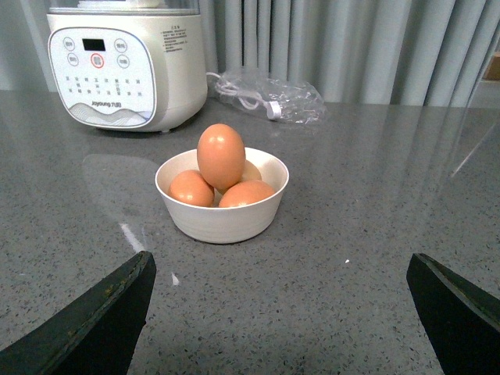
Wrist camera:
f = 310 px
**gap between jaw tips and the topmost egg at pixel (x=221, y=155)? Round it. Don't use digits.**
seven inches

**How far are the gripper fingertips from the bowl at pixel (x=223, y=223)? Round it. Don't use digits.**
six inches

